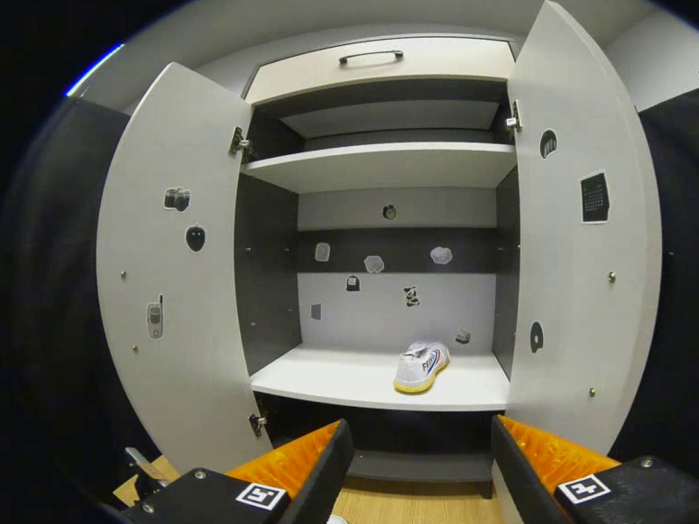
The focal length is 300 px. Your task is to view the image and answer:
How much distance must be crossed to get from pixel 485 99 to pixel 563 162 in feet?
1.168

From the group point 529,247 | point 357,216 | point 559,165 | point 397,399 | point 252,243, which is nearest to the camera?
point 559,165

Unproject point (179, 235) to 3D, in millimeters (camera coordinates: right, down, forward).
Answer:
(-256, -50, 374)

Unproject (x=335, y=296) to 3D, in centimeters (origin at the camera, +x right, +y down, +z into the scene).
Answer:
(-3.6, 10.0, 74.6)

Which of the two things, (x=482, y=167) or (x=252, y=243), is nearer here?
(x=482, y=167)

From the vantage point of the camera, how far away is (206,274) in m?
0.432

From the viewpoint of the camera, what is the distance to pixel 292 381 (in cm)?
52.5

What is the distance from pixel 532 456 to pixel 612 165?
207 mm

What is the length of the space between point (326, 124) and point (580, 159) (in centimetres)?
61.3

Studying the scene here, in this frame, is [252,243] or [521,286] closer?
[521,286]

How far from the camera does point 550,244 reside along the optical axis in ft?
0.821

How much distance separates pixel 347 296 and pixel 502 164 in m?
0.505

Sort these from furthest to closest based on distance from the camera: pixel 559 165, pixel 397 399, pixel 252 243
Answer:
pixel 252 243
pixel 397 399
pixel 559 165

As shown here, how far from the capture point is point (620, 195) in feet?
0.388

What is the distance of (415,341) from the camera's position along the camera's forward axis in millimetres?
689

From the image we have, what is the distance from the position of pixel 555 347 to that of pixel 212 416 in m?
0.515

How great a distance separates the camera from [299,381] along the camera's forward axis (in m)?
0.530

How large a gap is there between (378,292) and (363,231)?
0.584 ft

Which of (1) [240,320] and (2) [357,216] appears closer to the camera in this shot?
(1) [240,320]

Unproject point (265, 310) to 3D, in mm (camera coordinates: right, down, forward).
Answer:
(-192, 117, 620)

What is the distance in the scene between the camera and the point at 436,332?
2.208 ft

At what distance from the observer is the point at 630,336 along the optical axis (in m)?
0.106

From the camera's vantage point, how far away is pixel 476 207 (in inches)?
24.81
